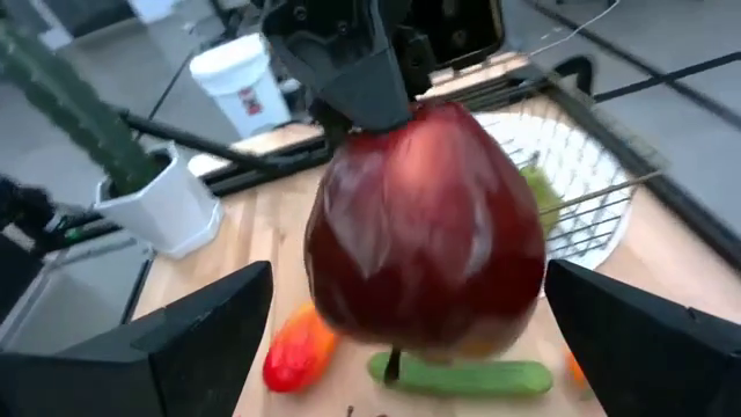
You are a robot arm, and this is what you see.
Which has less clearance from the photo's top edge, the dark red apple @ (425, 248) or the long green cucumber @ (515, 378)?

the dark red apple

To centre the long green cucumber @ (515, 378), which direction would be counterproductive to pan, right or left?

left

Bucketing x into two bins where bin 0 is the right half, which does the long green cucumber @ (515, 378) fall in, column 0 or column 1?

column 0

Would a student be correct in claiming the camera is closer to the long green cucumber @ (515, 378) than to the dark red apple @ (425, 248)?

no

